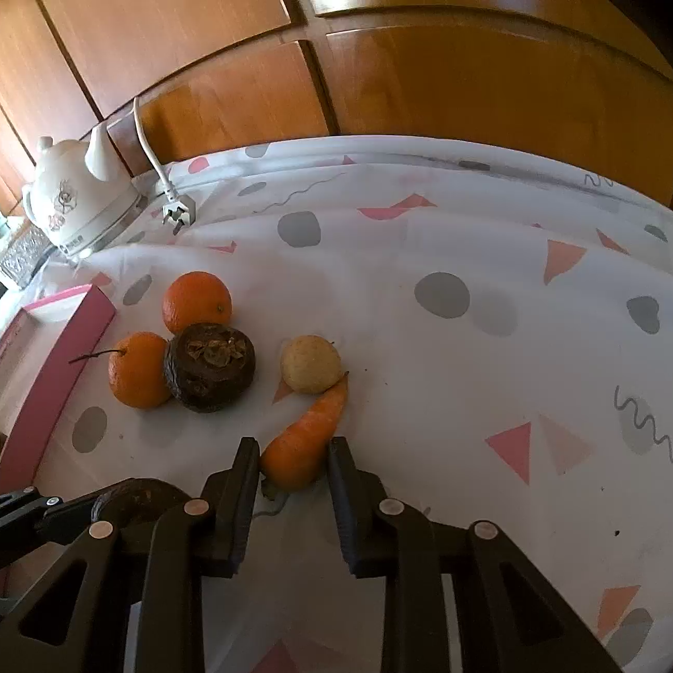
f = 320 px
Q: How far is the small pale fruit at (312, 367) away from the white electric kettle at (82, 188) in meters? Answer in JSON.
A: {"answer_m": 0.385}
